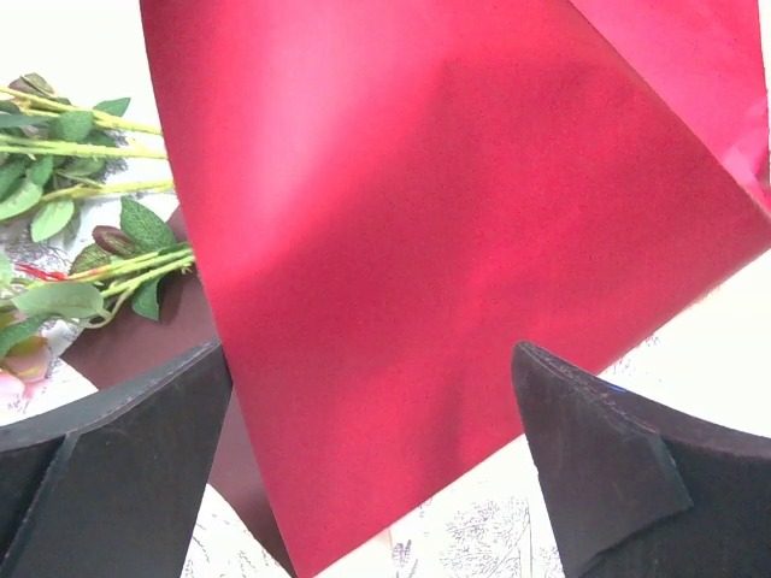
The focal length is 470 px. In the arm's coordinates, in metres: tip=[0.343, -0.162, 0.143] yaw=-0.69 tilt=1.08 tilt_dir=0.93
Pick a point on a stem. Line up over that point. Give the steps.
Stem: pixel (103, 119)
Where the gripper would land: (397, 367)
Offset right in the picture ≈ -0.186 m
Offset up in the picture ≈ 0.156 m
Picture right, in the arm's axes = (cos(yaw), sin(yaw)) = (cos(-0.69), sin(-0.69)) = (0.771, -0.637)
Picture up, in the arm's axes = (-sin(yaw), cos(yaw)) = (0.637, 0.771)
Move = offset right × picture right + offset up × picture up = -0.186 × (0.771, -0.637) + 0.156 × (0.637, 0.771) = (-0.044, 0.239) m
Goal = tip + move = (0.343, -0.162) + (-0.044, 0.239) = (0.299, 0.077) m
Distance to move = √((-0.044)² + 0.239²) = 0.243 m
Lined up already (within 0.02 m)? 0.243 ≥ 0.02, so no
